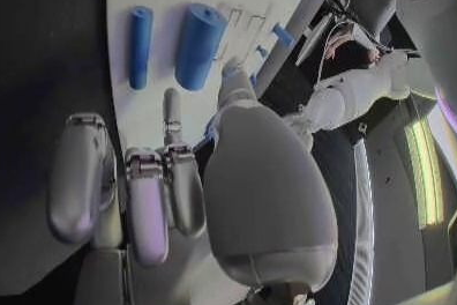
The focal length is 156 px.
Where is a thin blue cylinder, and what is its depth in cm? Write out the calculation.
Pixel: (138, 46)
Edges: (137, 89), (142, 8)
Size in pixels = sqrt((142 - 137)**2 + (89 - 8)**2) = 81 px
Real size ~ 4.7 cm
Distance from the camera = focal length * real size / size in pixels = 156 * 4.7 / 81 = 9.1 cm
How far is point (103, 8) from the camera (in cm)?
7.0
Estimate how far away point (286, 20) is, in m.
0.293
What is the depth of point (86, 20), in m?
0.066
